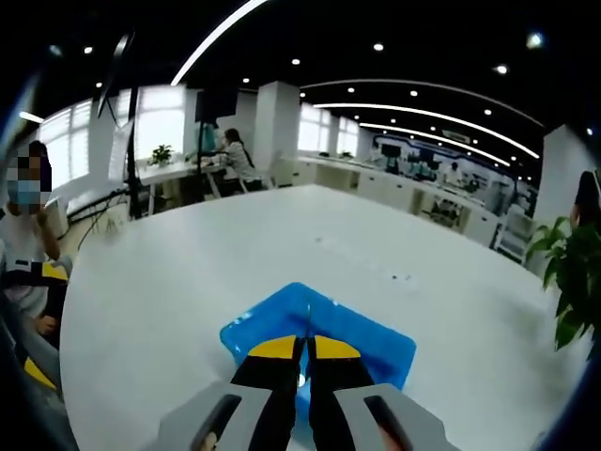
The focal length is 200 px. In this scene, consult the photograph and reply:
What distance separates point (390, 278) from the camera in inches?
14.11

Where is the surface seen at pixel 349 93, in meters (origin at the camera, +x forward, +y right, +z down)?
(3.975, 1.214, -3.795)

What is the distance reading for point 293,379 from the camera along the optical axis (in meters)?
0.06

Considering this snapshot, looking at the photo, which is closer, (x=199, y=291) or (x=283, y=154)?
(x=199, y=291)

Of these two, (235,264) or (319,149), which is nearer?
(235,264)

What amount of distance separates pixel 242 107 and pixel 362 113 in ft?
11.79

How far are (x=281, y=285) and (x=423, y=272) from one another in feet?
1.02

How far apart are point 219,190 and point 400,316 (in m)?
2.35

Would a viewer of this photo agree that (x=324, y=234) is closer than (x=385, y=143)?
Yes

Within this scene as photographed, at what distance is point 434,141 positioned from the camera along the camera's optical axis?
4.25 meters

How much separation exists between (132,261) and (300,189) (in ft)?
2.67

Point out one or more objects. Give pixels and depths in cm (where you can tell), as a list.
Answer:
- potted plant (573, 272)
- tweezers (307, 324)
- seated person (28, 244)
- container (376, 343): 19.1 cm

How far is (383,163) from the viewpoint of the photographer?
4935 millimetres

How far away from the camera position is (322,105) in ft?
15.61

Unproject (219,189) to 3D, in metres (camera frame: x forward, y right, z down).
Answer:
(2.178, -0.995, -0.620)

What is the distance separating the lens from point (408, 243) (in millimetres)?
512

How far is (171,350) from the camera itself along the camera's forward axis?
0.17 metres

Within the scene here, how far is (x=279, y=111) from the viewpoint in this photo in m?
3.57
